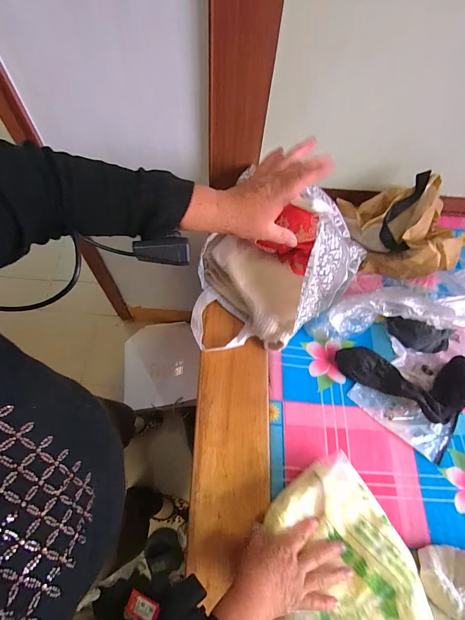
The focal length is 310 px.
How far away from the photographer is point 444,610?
1.357 ft

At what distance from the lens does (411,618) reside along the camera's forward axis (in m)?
0.378

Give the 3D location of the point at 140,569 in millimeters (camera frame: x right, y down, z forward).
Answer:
(-328, 912, 980)

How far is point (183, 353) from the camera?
1.309m

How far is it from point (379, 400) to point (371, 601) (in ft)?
1.047

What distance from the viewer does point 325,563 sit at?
0.396 meters

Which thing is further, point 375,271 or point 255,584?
point 375,271

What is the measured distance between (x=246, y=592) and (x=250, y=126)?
2.567 ft

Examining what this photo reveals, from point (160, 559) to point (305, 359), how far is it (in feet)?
2.938

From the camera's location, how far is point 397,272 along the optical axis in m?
0.703

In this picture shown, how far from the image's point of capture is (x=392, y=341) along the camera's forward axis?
2.165 feet

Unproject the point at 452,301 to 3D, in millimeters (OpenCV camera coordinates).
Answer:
(370, -8, 558)

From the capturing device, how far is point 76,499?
247mm

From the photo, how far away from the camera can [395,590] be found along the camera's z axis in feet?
1.279

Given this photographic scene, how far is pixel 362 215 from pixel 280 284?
254mm

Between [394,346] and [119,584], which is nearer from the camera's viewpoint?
[394,346]

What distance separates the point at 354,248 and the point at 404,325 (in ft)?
0.607

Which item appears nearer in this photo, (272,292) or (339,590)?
(339,590)

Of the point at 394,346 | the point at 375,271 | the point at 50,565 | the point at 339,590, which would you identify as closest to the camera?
the point at 50,565

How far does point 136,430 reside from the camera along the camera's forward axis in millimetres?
1165

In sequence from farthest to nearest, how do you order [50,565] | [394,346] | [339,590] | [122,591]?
[122,591], [394,346], [339,590], [50,565]

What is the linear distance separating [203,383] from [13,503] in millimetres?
393

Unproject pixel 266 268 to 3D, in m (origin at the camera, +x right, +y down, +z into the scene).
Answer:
(0.060, -0.072, 0.610)
